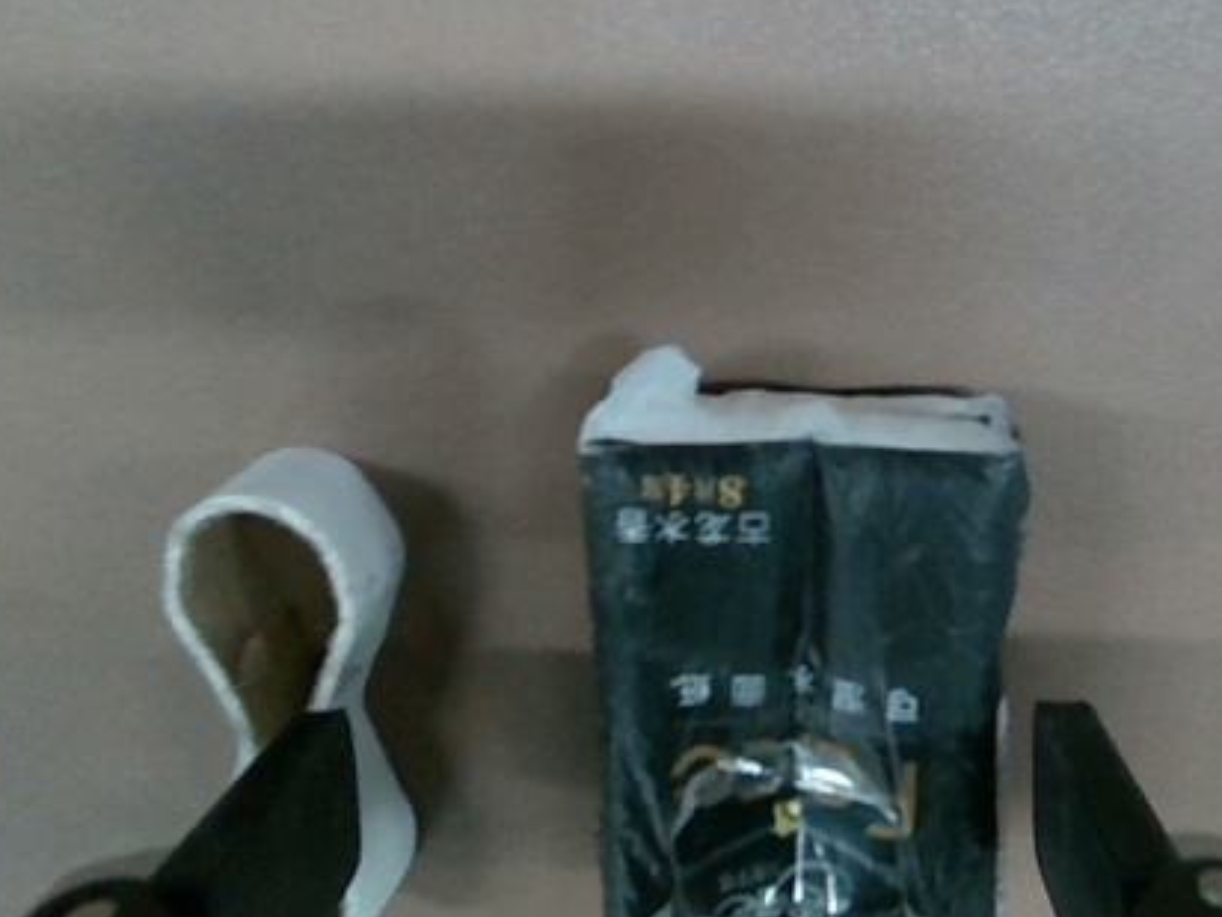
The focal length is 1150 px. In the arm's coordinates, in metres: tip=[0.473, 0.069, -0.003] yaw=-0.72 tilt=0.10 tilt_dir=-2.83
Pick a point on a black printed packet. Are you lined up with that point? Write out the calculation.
Black printed packet: at (802, 556)
Going straight down, the gripper lands at: (697, 728)
Offset right in the picture ≈ 0.015 m
Offset up in the picture ≈ 0.037 m
Picture right, in the arm's axes = (cos(yaw), sin(yaw)) = (cos(-0.72), sin(-0.72)) = (0.752, -0.659)
Picture up, in the arm's axes = (-sin(yaw), cos(yaw)) = (0.659, 0.752)
Move = offset right × picture right + offset up × picture up = 0.015 × (0.752, -0.659) + 0.037 × (0.659, 0.752) = (0.036, 0.018) m
Goal = tip + move = (0.473, 0.069) + (0.036, 0.018) = (0.509, 0.087) m
Length of the move = √(0.036² + 0.018²) = 0.040 m
Lined up (within 0.02 m)? 0.040 ≥ 0.02, so no
